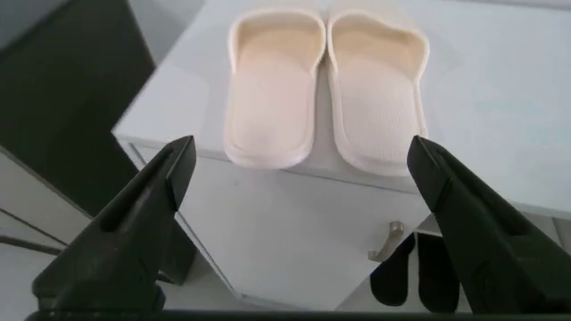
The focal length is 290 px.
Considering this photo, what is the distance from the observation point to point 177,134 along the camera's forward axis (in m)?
0.302

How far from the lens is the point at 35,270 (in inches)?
37.07

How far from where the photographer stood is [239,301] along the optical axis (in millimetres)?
894

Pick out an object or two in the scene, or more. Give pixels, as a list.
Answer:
- metal handle [391, 240]
